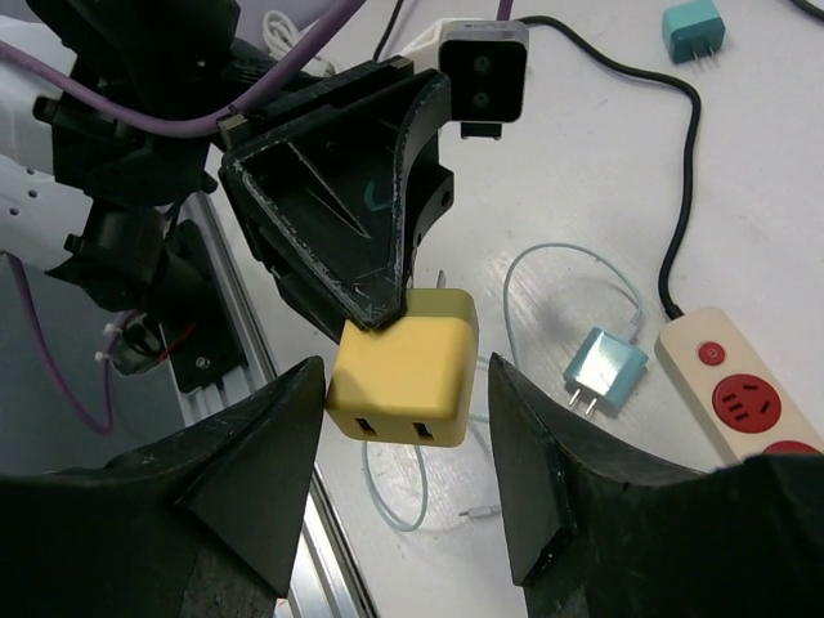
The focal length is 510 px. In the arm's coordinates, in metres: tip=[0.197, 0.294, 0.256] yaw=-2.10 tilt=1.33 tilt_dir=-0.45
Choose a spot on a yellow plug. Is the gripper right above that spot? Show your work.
Yellow plug: at (404, 376)
Spot straight below the gripper: (403, 369)
Error right in the image: about 0.001 m
Error up in the image: about -0.003 m
Image right, in the arm's axes = (cos(yaw), sin(yaw)) = (cos(-2.10), sin(-2.10)) = (-0.505, -0.863)
Image up, in the arm's axes = (-sin(yaw), cos(yaw)) = (0.863, -0.505)
Move = error right * image right + error up * image up = 0.001 * (-0.505, -0.863) + (-0.003) * (0.863, -0.505) = (-0.003, 0.001) m
Goal = tip + move = (0.197, 0.294) + (-0.003, 0.001) = (0.194, 0.295) m
Distance to move = sqrt((-0.003)^2 + 0.001^2) = 0.003 m
Lined up (within 0.02 m)? 0.003 < 0.02, so yes
